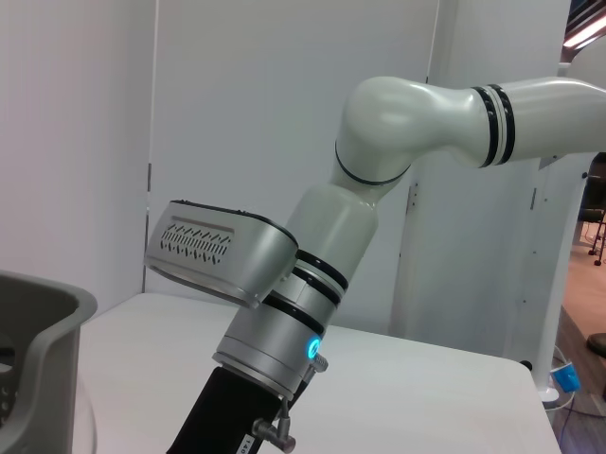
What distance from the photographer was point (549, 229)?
1.56 metres

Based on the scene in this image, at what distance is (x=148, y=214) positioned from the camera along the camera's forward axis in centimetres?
87.7

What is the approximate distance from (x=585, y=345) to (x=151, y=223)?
2300 mm

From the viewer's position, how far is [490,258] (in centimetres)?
90.9

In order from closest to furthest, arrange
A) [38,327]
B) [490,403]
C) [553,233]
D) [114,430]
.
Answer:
[38,327]
[114,430]
[490,403]
[553,233]

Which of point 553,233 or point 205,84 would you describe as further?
point 553,233

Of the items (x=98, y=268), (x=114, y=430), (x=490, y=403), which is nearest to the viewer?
(x=114, y=430)

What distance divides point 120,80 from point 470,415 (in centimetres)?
58.8

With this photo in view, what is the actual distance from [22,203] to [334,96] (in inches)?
16.68

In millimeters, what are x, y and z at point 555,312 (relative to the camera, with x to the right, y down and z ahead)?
(721, 228, 1622)

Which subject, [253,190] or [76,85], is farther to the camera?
[253,190]

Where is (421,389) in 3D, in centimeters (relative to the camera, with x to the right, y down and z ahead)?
(14.6, 18.5, 67.6)

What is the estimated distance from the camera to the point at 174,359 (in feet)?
2.24

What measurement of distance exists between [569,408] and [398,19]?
5.453 feet

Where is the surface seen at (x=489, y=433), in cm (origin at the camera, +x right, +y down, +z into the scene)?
(19.7, 20.8, 59.5)

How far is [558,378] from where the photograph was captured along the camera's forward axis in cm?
157.1

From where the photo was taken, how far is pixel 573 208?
1.56 meters

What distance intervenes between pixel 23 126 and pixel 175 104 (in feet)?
0.90

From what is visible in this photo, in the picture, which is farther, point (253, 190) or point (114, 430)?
point (253, 190)

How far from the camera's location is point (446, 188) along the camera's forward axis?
82.7 cm

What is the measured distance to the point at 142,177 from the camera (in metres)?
0.85

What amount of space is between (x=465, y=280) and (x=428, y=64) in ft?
1.05

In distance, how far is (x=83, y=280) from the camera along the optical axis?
745mm
